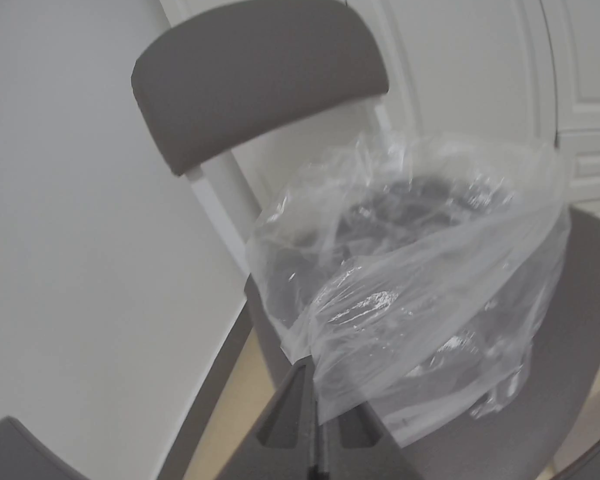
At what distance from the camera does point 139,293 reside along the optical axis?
509mm

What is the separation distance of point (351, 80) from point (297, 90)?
98 mm

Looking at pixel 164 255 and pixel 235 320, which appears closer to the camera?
pixel 164 255

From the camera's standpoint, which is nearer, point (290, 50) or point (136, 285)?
point (290, 50)

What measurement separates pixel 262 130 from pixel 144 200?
468 millimetres

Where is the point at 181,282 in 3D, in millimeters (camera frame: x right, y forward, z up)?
(-358, 631, -126)

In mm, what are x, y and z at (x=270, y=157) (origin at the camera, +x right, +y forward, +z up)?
(-76, 554, 209)

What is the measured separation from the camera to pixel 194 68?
8.98 inches

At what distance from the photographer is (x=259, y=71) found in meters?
0.26

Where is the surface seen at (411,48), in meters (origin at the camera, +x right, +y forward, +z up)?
(0.206, 0.321, 0.370)

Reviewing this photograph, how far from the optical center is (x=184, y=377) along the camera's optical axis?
0.56 m

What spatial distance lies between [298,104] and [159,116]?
0.18 meters

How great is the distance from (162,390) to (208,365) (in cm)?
17.4

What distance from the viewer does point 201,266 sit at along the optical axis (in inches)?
27.82

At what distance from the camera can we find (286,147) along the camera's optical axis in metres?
0.53

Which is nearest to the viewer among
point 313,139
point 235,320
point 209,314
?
point 313,139

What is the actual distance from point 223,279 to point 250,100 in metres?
0.64

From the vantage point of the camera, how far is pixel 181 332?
0.59 m

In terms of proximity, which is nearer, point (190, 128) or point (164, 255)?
point (190, 128)

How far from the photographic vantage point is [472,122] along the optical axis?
360mm

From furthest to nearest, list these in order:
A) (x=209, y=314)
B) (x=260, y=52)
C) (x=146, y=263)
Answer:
(x=209, y=314) → (x=146, y=263) → (x=260, y=52)

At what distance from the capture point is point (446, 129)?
15.47 inches

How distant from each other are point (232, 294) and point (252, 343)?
19.4 centimetres
